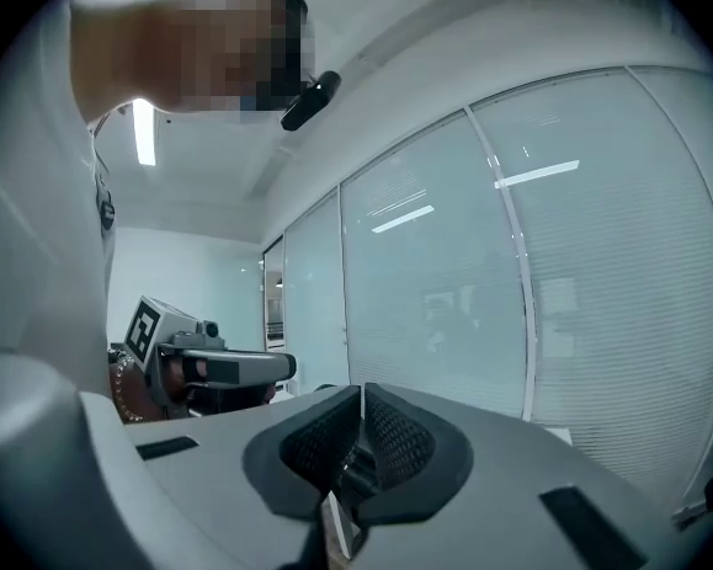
**distance camera the point at x=373, y=298
Use m.**
1.12

**Estimate, in the real 3D scene, the distance from the point at x=312, y=384 to the point at x=228, y=262. Use m.**
2.06

**Is the point at x=350, y=307 farther from the camera than the point at x=228, y=262? Write 1 for yes and 0 for no.**
0

